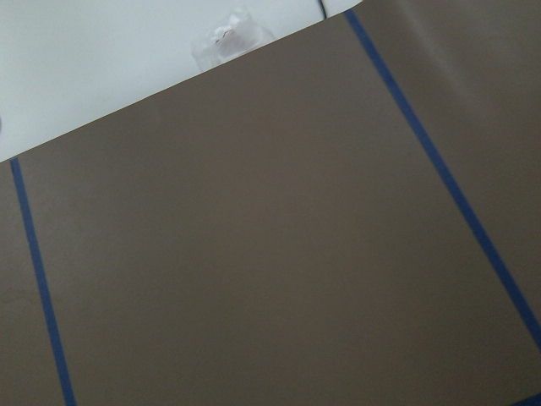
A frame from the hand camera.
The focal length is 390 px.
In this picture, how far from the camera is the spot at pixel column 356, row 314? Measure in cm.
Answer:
around 33.1 centimetres
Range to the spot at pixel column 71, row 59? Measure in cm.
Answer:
around 55.1 centimetres
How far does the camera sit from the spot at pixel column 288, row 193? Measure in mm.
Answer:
around 361 millimetres
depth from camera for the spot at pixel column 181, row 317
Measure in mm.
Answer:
around 360 millimetres
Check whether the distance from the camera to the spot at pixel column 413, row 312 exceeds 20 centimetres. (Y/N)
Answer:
Y
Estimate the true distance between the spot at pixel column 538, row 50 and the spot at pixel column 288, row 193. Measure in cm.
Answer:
around 25.0 centimetres
